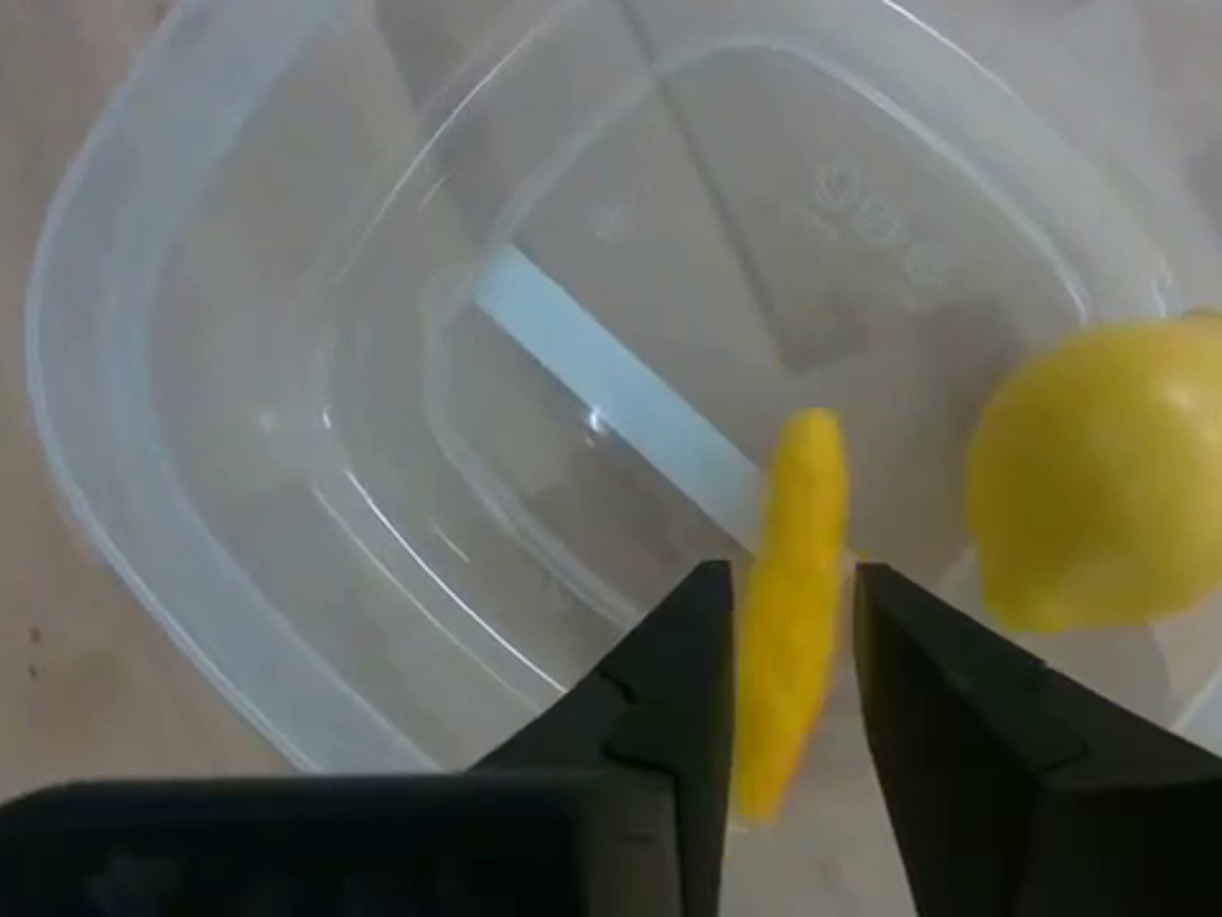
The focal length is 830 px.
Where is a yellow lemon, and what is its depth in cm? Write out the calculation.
Location: (1126, 444)
Edges: (1104, 327), (1141, 623)
Size in pixels = √((1141 − 1104)² + (623 − 327)²) = 298 px
True size ≈ 4.4 cm
Distance from the camera = focal length × true size / size in pixels = 830 × 4.4 / 298 = 12.3 cm
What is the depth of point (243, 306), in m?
0.153
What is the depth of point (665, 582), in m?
0.155
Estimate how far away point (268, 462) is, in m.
0.152
